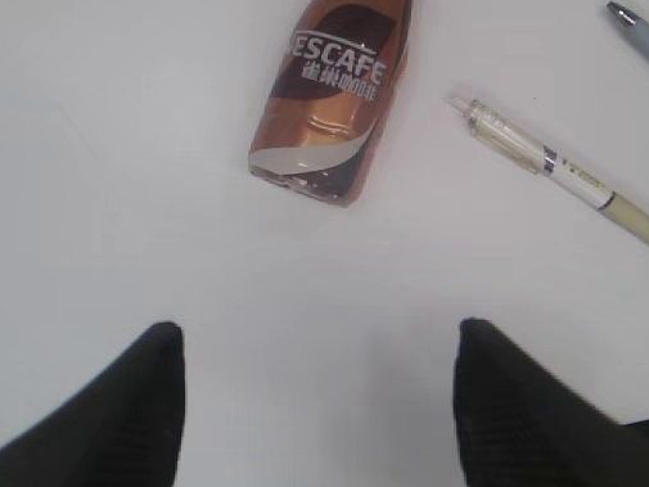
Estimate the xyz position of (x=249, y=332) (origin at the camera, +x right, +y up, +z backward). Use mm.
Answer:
(-41, -48, -349)

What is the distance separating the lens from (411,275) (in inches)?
13.59

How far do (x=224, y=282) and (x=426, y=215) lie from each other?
11.6 centimetres

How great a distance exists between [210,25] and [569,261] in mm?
231

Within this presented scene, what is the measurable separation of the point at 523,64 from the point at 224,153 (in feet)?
0.549

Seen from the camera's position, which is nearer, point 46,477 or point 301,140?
point 46,477

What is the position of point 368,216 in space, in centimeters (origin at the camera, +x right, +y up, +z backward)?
(2.4, 1.5, -34.3)

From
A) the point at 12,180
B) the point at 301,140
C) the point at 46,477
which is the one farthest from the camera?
the point at 12,180

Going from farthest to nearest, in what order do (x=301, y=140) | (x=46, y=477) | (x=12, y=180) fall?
(x=12, y=180) > (x=301, y=140) > (x=46, y=477)

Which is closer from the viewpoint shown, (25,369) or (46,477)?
(46,477)

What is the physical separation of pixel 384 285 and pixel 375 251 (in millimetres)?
19

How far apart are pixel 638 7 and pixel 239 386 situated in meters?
0.293

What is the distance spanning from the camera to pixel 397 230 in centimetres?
34.3

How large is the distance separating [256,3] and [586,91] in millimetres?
182

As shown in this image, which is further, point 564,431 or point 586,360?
point 586,360

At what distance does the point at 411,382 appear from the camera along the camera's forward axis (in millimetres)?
350

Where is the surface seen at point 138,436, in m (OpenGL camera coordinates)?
(-0.027, -0.028, -0.094)

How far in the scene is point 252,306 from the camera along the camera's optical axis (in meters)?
0.348

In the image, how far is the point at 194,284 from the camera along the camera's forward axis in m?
0.348

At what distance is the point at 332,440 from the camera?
35.3cm

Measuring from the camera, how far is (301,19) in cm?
29.6

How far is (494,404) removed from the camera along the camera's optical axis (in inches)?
3.92

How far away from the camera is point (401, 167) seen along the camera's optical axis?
34.1cm
